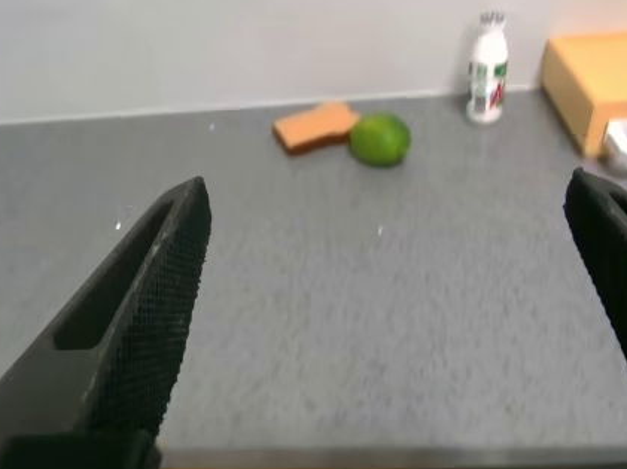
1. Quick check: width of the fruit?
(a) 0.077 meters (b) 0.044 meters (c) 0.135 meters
(a)
